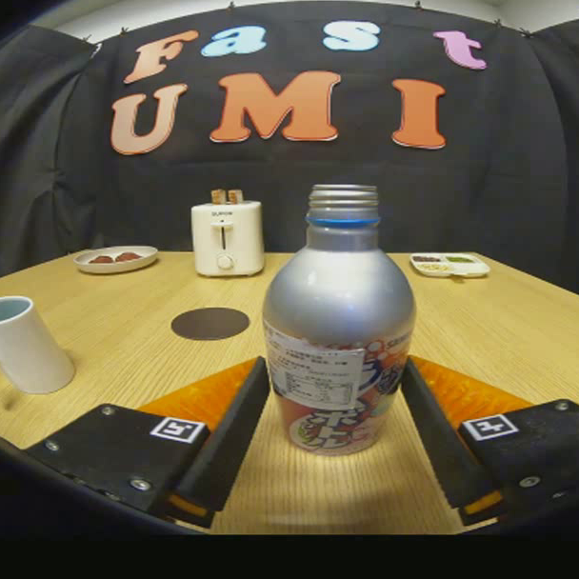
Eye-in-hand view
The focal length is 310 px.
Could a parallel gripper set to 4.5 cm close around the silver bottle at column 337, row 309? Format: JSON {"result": false}
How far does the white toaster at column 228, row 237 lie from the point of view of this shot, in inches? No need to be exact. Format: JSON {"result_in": 22}
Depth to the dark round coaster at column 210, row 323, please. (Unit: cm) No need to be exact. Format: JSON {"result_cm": 35}
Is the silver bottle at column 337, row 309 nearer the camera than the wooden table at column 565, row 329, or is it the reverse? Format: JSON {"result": "silver bottle"}
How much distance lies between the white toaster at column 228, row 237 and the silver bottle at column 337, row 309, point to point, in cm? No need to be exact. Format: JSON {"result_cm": 49}
